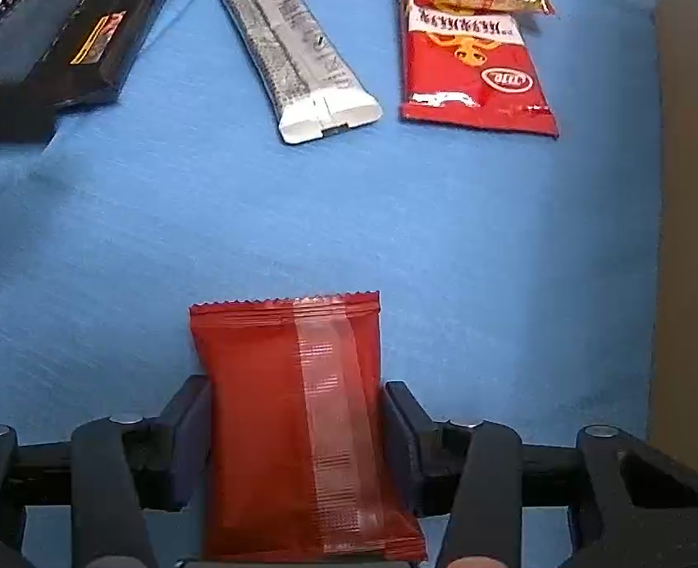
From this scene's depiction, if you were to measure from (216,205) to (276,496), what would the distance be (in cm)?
11.5

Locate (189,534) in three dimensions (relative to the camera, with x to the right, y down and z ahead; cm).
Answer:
(-3.9, 6.3, 14.1)

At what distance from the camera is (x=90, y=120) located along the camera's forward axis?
9.17 inches

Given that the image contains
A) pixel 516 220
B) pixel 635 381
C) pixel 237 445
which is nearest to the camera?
pixel 237 445

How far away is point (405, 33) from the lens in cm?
25.5

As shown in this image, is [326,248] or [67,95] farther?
[67,95]

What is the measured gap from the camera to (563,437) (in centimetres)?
17.4

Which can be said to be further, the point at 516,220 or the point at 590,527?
the point at 516,220

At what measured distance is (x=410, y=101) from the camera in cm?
23.6

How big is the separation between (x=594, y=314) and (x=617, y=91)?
0.404ft

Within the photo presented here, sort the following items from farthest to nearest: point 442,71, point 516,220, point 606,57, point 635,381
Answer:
point 606,57, point 442,71, point 516,220, point 635,381

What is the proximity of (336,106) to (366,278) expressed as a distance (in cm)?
7.5

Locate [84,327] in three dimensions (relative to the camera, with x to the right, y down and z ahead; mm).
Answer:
(-85, 15, 184)

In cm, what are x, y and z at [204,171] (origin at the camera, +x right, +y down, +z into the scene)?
(-5.3, -4.2, 22.0)

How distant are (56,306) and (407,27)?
18.6 cm

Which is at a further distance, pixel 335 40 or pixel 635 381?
pixel 335 40

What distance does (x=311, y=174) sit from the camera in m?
0.221

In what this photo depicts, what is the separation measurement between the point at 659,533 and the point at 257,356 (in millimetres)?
105

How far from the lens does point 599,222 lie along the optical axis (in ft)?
0.712

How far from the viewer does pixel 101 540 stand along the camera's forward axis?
0.202ft

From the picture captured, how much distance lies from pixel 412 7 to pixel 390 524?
0.221 m

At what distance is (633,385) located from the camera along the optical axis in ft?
0.603

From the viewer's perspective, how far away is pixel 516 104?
0.240 meters
